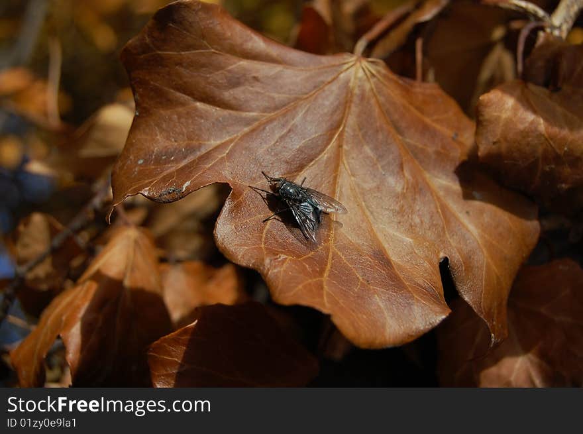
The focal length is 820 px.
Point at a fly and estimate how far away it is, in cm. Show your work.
Location: (302, 203)
Endpoints: (249, 185), (345, 212)
Size in the image = √((345 - 249)² + (212 - 185)²) = 100 px
Actual size ≈ 1.4 cm
Distance = focal length × actual size / size in the image = 820 × 1.4 / 100 = 11.5 cm
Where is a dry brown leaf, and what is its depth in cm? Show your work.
Location: (230, 351)
Endpoints: (149, 351), (315, 359)
Size in the image = √((315 - 149)² + (359 - 351)²) = 166 px
Actual size ≈ 2.5 cm
Distance = focal length × actual size / size in the image = 820 × 2.5 / 166 = 12.3 cm
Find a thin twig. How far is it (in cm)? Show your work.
Location: (53, 82)
Endpoints: (53, 127), (54, 37)
Size in the image = √((54 - 53)² + (127 - 37)²) = 90 px
Actual size ≈ 2.2 cm
Distance = focal length × actual size / size in the image = 820 × 2.2 / 90 = 20.0 cm
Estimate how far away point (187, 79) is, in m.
0.124
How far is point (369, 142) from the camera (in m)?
0.126
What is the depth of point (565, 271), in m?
0.134
